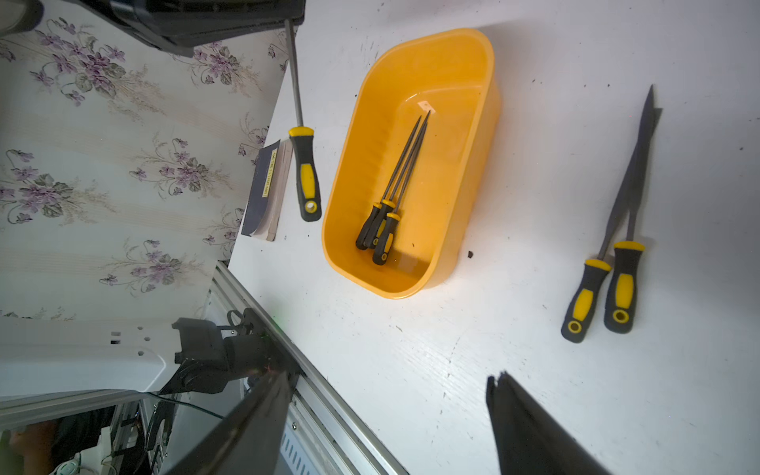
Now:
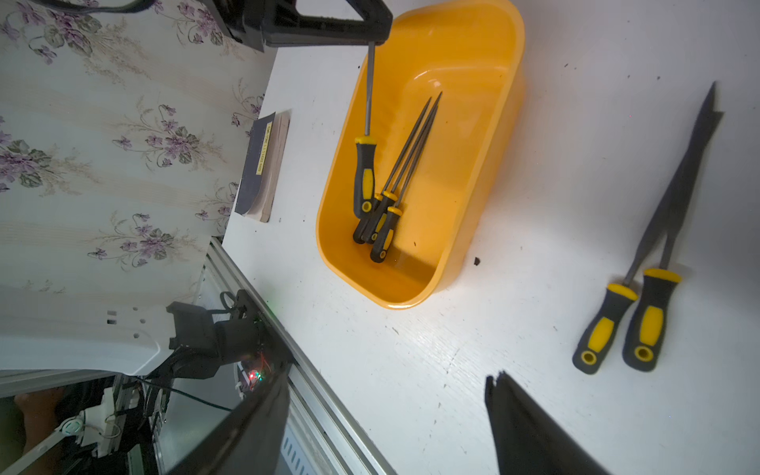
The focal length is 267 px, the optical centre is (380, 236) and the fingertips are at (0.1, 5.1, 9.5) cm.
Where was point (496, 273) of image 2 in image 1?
[488, 263]
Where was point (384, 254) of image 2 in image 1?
[386, 256]
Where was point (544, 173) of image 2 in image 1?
[522, 172]
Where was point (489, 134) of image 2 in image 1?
[471, 138]
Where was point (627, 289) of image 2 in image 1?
[602, 262]
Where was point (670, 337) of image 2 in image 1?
[642, 299]
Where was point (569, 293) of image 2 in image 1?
[554, 274]
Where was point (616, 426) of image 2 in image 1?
[605, 389]
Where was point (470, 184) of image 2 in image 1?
[457, 185]
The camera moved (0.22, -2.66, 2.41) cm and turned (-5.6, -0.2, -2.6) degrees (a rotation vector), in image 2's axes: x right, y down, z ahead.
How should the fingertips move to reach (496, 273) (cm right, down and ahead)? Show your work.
Same point in image 1: (488, 263)
Lens distortion: small
Corrected for the turn = (488, 263) rotated by (5.6, 0.2, 2.6) degrees = (488, 242)
Shift in y = 242 - 273 = -31 px
Pixels from centre = 242 - 236 = 6 px
Depth = (focal length * move down - pixels from centre * move ahead) / shift = (267 * (-2.66) - 6 * 2.41) / (-31) = (-710.22 - 14.46) / (-31) = -724.68 / (-31) = 23.4 cm
Right of the camera = (x - centre x) * depth / focal length = (496 - 380) * 23.4 / 267 = 10.2 cm
Down from the camera = (y - centre y) * depth / focal length = (273 - 236) * 23.4 / 267 = 3.2 cm
Offset = (right, down, depth) - fingertips = (10.2, 3.2, 23.4) - (0.1, 5.1, 9.5) = (10.1, -1.9, 13.9) cm
Would closing now pinch that exact spot? no
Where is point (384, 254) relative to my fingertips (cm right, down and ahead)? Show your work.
Same point in image 1: (386, 256)
Lens distortion: small
Corrected for the turn = (386, 256) rotated by (5.6, 0.2, 2.6) degrees = (387, 230)
Shift in y = 230 - 254 = -24 px
Pixels from centre = 230 - 236 = -6 px
Depth = (focal length * move down - pixels from centre * move ahead) / shift = (267 * (-2.66) - (-6) * 2.41) / (-24) = (-710.22 - (-14.46)) / (-24) = -695.76 / (-24) = 29.0 cm
Right of the camera ~ 0.5 cm
Down from the camera ~ 1.8 cm
Offset = (right, down, depth) - fingertips = (0.5, 1.8, 29.0) - (0.1, 5.1, 9.5) = (0.4, -3.3, 19.5) cm
Would closing now pinch that exact spot? no
